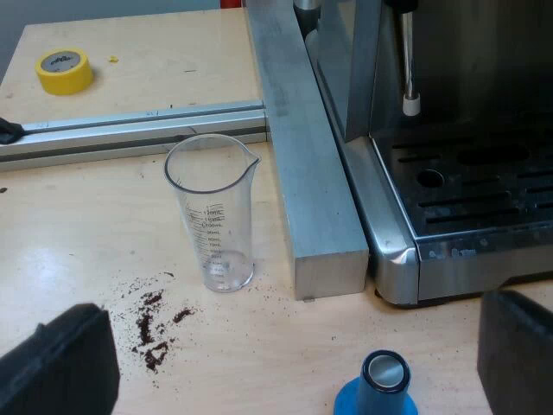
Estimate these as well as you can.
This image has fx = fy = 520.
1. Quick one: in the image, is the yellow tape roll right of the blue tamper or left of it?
left
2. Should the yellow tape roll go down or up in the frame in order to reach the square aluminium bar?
down
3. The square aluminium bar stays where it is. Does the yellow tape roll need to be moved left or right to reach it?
right
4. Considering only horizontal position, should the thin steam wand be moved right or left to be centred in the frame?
left
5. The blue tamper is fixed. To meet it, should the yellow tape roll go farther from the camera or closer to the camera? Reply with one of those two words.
closer
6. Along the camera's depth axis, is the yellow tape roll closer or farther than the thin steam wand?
farther
